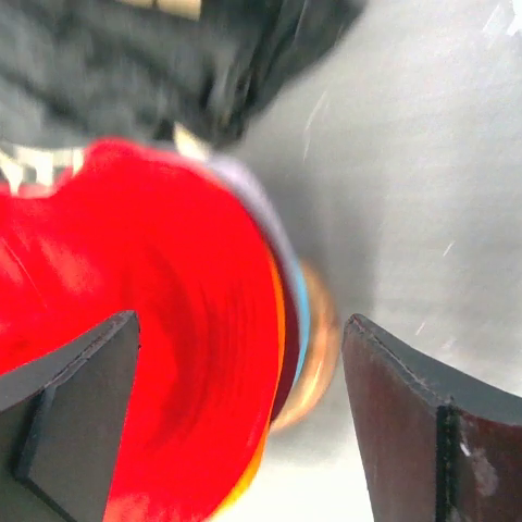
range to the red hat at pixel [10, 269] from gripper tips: 111 mm.
